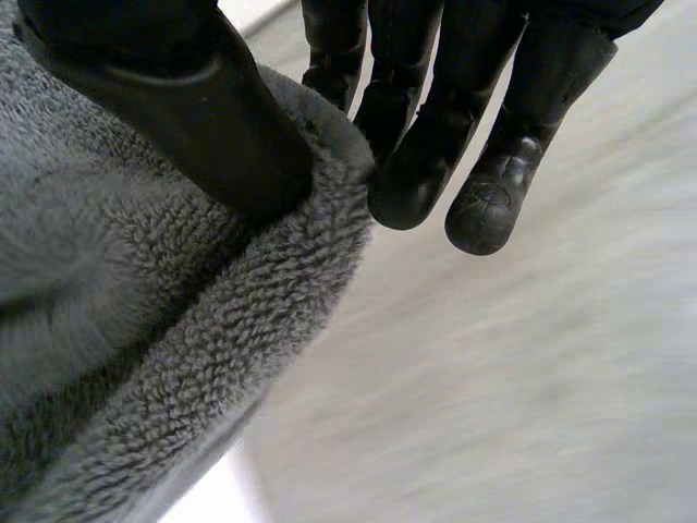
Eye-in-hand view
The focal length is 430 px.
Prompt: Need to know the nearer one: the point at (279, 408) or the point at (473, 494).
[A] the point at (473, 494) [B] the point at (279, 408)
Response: A

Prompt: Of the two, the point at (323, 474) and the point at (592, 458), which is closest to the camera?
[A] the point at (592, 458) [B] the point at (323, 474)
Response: A

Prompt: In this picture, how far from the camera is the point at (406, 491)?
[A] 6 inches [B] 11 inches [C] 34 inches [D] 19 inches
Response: D

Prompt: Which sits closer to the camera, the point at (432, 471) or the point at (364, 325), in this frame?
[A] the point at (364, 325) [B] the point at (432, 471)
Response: B

